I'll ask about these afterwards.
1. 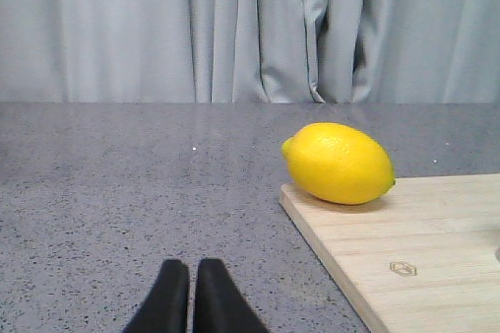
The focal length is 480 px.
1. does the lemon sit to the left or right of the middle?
right
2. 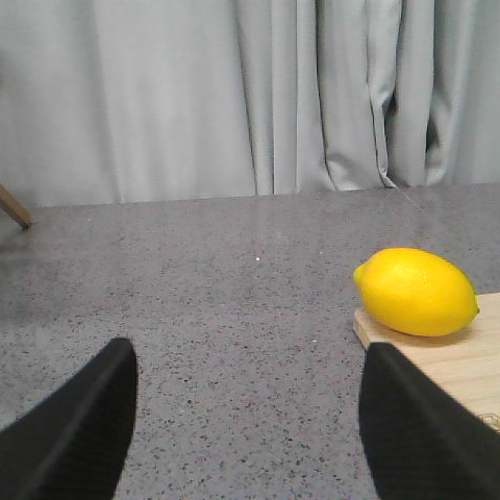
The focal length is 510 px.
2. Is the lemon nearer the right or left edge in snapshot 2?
right
